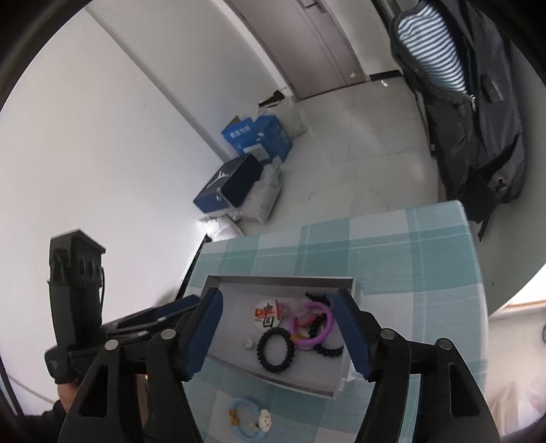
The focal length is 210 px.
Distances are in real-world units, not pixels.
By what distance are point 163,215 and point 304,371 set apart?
1.018 m

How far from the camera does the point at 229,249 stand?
0.361m

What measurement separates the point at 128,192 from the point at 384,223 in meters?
1.030

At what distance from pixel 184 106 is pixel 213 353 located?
1.336 metres

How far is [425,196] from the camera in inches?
26.09

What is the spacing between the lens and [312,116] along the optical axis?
1573 mm

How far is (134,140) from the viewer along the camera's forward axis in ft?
2.585

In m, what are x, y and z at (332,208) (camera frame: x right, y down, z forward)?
(0.232, -0.120, 0.884)

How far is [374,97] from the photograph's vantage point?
4.261 feet

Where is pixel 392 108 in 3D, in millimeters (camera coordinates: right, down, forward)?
(783, -891, 1104)

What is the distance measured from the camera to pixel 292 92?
6.443 ft

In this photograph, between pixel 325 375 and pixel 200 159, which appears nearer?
pixel 325 375

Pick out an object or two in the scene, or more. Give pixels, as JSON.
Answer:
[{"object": "light blue bracelet", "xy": [247, 421]}]

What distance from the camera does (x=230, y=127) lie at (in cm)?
118.0

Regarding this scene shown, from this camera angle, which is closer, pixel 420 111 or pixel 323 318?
pixel 323 318

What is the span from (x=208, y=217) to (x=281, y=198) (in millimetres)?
415

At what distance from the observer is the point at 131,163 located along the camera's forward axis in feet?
2.602

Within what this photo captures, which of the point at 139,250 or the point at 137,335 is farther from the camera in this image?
the point at 139,250
